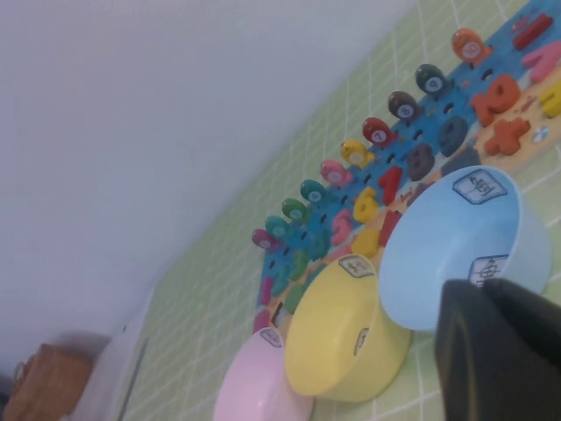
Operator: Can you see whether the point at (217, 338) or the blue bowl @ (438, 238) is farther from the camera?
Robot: That's the point at (217, 338).
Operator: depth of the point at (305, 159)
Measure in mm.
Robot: About 805 millimetres from the camera.
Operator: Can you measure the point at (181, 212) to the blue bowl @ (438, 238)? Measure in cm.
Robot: My estimate is 72.9 centimetres.
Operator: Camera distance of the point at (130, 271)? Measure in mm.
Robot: I'd say 1185 millimetres.
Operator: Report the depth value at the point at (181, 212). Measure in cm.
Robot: About 106.4 centimetres from the camera.
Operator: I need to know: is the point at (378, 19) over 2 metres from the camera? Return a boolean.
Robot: false
